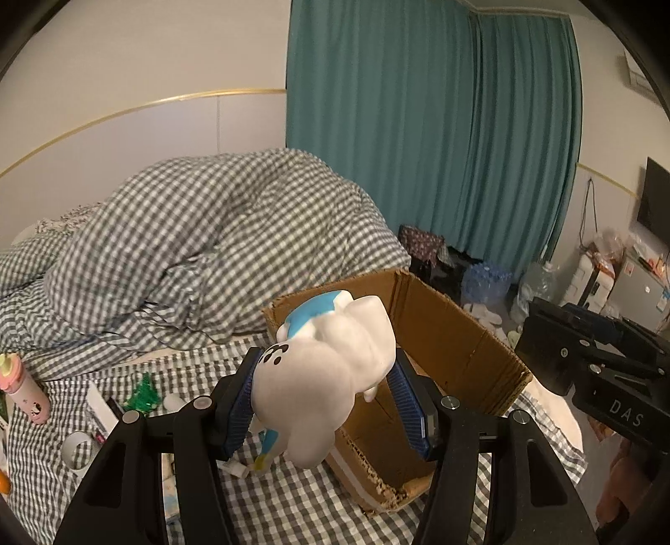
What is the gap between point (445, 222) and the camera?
78.30 inches

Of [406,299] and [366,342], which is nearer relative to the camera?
[366,342]

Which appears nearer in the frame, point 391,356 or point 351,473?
point 391,356

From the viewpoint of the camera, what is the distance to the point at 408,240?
6.114 feet

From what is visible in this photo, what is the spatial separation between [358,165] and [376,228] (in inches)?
41.72

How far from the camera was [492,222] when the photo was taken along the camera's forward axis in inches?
71.05

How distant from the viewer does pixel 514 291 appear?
164.2 cm

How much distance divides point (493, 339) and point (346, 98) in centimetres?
140.3

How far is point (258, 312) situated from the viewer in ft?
1.417

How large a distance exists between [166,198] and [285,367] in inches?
15.79

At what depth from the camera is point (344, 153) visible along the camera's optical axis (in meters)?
1.330

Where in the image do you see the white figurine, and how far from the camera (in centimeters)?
(331,369), 8.1 centimeters

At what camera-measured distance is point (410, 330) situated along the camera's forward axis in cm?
41.4

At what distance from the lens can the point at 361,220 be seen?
53.0cm

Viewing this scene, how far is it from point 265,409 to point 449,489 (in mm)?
64

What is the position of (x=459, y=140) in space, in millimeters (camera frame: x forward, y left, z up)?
(1586, -1059, 1150)

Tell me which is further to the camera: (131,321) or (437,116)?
(437,116)

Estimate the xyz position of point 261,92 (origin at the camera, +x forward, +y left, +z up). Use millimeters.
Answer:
(919, 295, 898)
